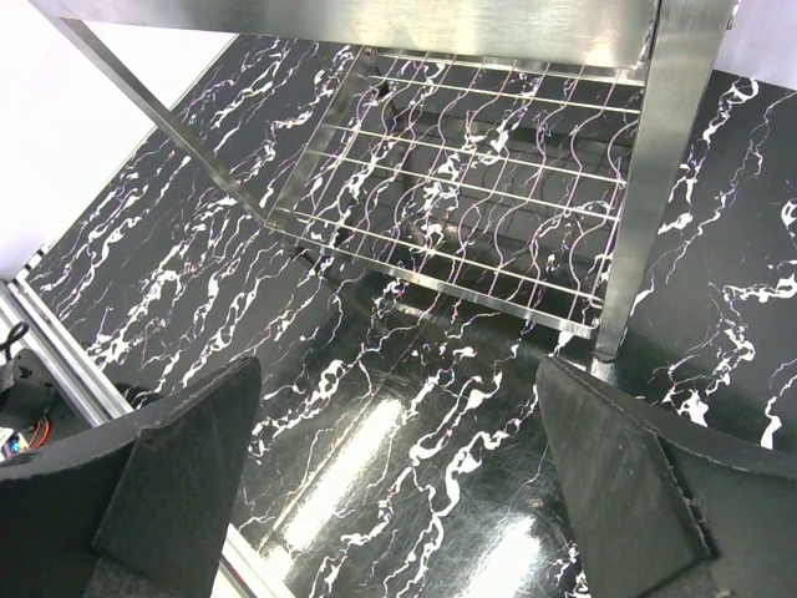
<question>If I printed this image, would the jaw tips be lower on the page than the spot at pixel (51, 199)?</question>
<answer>yes</answer>
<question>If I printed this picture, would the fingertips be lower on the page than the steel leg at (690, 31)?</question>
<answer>yes</answer>
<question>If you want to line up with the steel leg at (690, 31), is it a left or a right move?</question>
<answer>right</answer>
